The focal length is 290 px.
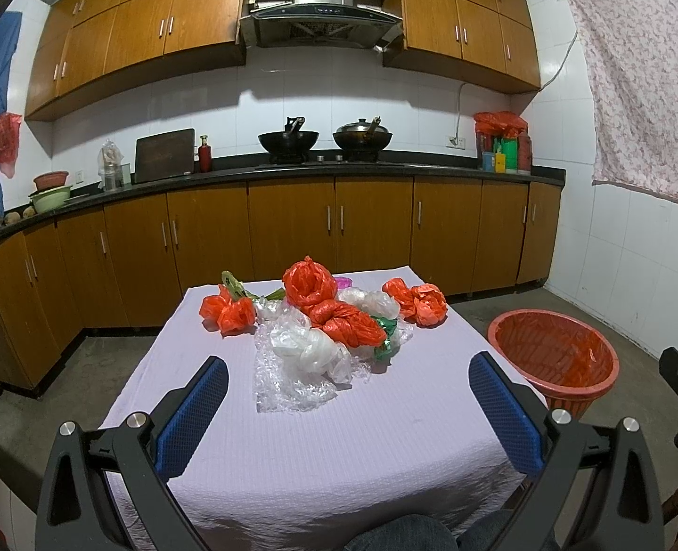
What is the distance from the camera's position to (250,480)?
22.5 cm

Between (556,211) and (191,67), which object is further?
(556,211)

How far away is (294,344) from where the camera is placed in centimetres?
31.8

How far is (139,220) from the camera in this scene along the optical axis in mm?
1089

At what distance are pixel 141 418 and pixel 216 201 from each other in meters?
1.23

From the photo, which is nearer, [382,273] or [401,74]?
[382,273]

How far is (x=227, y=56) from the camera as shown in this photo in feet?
3.88

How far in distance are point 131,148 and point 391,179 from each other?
164.5cm

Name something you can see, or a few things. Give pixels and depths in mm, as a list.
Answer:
- lilac cloth (331, 448): 268 mm
- orange basket bin (555, 359): 497 mm
- separate orange bag (418, 302): 493 mm
- dark counter (303, 169): 1160 mm

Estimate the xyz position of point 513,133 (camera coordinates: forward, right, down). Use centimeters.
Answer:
(156.5, 119.5, -98.0)

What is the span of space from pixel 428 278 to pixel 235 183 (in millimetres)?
1052

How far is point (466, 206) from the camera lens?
137.1 centimetres

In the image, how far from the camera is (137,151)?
137.6 cm

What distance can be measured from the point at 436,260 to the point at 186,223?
48.27 inches

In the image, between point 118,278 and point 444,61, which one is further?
point 444,61

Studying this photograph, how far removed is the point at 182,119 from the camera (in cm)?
142.3

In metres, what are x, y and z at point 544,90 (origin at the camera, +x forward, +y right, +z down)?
(1.353, 1.446, -1.319)

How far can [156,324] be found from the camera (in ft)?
4.18
